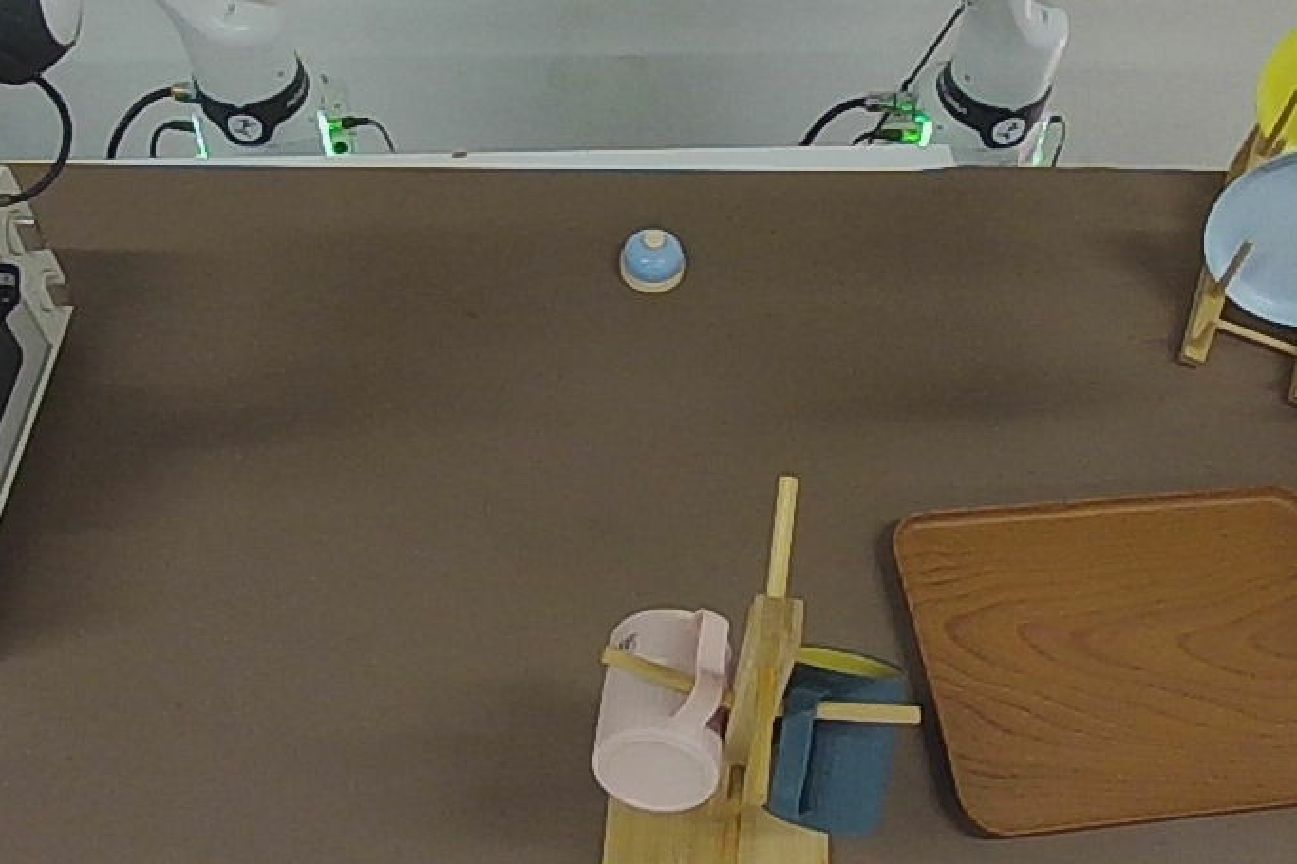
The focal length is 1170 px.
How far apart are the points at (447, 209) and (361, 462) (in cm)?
31.3
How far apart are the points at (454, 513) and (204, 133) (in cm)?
63.1
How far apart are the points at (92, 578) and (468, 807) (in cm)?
36.9
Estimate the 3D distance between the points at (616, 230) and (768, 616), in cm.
67.4
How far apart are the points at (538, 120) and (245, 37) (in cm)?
83.5
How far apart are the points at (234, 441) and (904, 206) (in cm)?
70.8
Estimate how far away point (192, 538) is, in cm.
98.2
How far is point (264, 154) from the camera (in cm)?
126.7
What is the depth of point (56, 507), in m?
0.99
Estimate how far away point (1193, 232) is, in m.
1.19
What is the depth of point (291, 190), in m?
1.22
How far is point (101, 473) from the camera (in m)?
1.02
